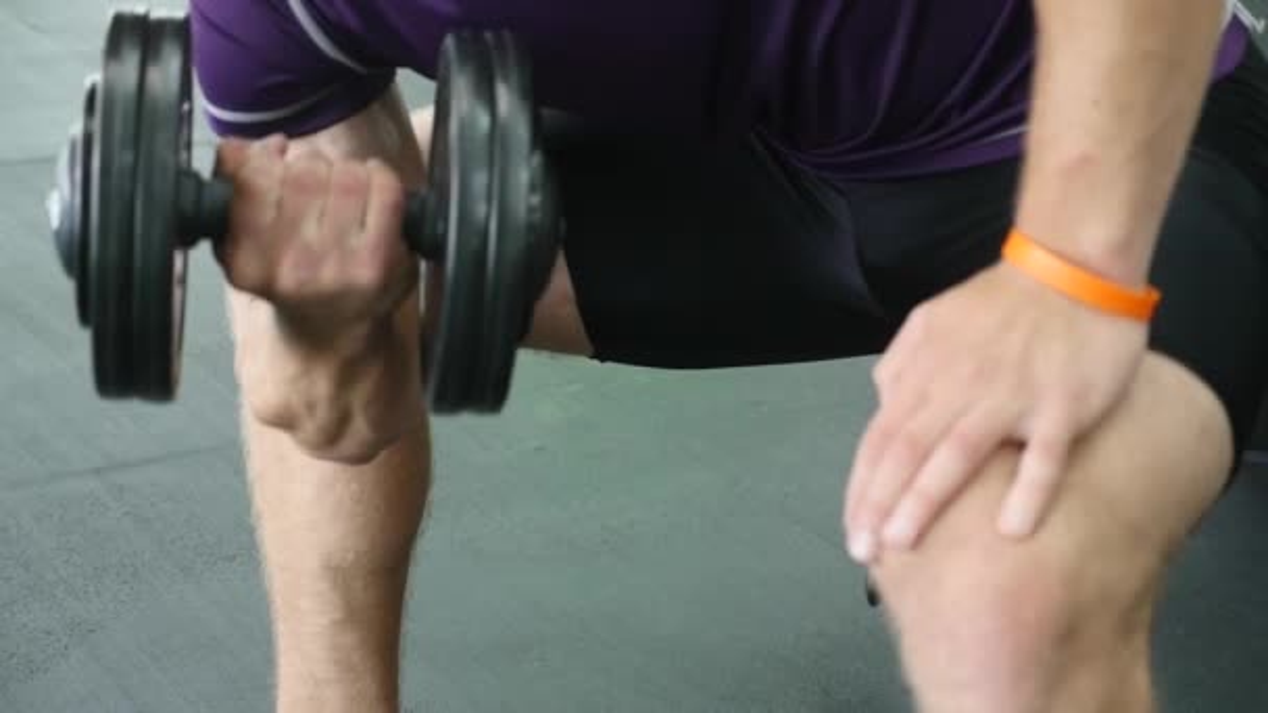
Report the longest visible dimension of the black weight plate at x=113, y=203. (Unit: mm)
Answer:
183 millimetres
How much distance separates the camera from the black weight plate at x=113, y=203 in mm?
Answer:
1190 millimetres
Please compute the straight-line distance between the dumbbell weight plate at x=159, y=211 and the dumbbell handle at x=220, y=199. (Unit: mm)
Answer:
51 millimetres
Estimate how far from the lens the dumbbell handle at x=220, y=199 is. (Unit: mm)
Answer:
1241 millimetres
